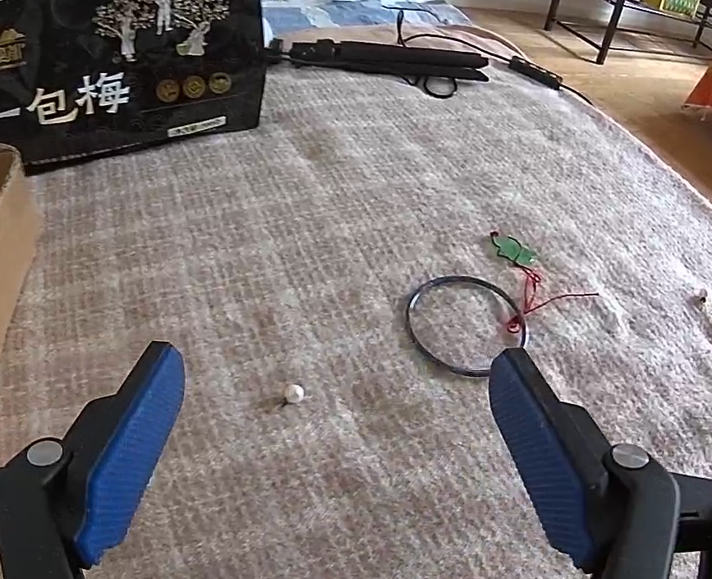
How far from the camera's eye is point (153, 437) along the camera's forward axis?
0.310 ft

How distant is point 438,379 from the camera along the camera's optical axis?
10.11 inches

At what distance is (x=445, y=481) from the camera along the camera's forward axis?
21.9 cm

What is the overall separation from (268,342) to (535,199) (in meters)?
0.239

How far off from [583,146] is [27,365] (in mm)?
483

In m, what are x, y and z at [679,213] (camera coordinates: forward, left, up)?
(0.395, -0.299, 0.060)

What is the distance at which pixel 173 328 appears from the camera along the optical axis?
25.2 centimetres

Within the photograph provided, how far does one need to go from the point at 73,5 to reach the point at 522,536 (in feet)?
1.332

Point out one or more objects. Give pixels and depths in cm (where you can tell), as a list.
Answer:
- small white pearl bead (293, 394): 23.4 cm
- thin dark blue bangle (466, 327)
- pink-and-cream checked blanket (330, 212): 33.1 cm
- open brown cardboard box (2, 228): 21.0 cm

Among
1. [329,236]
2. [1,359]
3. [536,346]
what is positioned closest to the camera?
[1,359]

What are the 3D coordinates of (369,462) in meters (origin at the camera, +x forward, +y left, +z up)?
(0.221, -0.006, -0.079)

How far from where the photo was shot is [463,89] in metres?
0.496

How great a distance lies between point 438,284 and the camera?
30.1cm

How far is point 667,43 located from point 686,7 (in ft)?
1.418

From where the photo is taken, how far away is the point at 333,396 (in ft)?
0.797

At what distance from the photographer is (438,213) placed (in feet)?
1.133

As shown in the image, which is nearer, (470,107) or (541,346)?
(541,346)

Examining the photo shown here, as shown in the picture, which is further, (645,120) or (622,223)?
(645,120)
